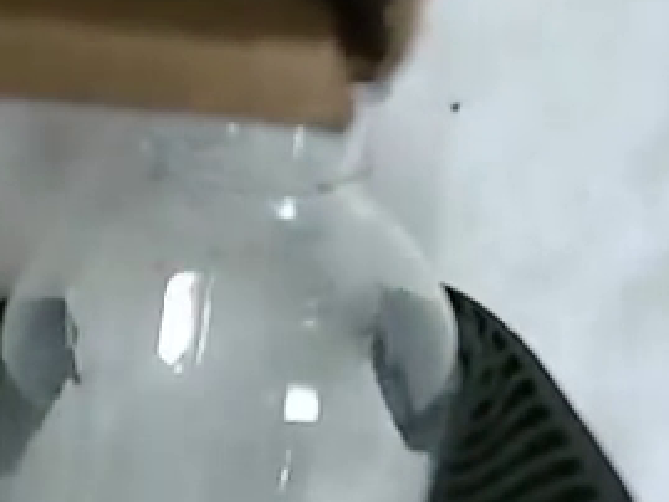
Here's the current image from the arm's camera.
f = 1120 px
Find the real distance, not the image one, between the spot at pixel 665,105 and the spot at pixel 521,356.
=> Around 3.1 cm.
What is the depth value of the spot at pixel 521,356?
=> Around 11.6 cm.
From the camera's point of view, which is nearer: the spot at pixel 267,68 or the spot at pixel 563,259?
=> The spot at pixel 267,68.
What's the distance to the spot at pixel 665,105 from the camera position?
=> Around 12.2 cm.
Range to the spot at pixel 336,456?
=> Around 12.9 cm.
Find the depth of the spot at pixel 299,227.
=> Around 12.1 cm.
